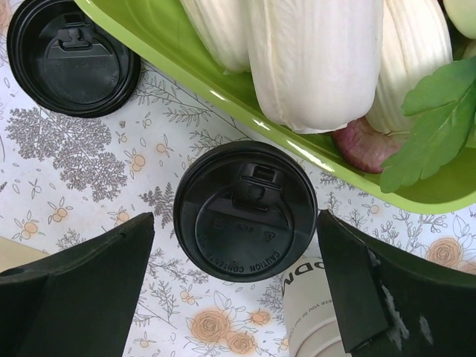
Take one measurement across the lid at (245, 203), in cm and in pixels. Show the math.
Actual size ≈ 8.6 cm
Endpoints: (245, 141), (245, 281)
Size in the image = 281 - 141 = 140 px
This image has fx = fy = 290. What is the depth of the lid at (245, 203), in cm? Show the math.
Distance = focal length * actual size / size in the image = 290 * 8.6 / 140 = 17.8 cm
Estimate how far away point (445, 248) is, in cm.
31.0
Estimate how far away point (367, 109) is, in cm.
14.9
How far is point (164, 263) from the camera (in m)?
0.305
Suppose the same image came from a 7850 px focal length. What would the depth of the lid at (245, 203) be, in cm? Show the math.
Distance = focal length * actual size / size in the image = 7850 * 8.6 / 140 = 482.2 cm
